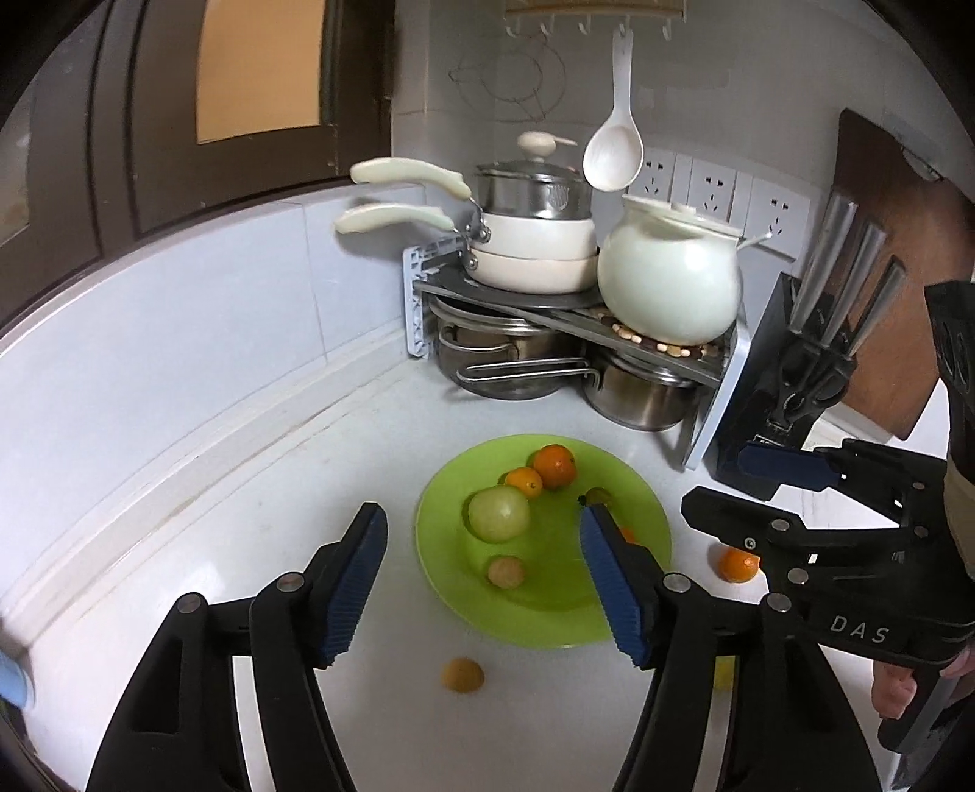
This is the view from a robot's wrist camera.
In a smallest-to-largest lineup, would putting the white pot located at (x=668, y=262) after the bigger orange located at (x=553, y=463) be a mistake?
Answer:
no
Sweeping sideways from the photo's centre, which direction gets you to the edge without ever passing the white pot located at (x=668, y=262), left or right?
Answer:
left
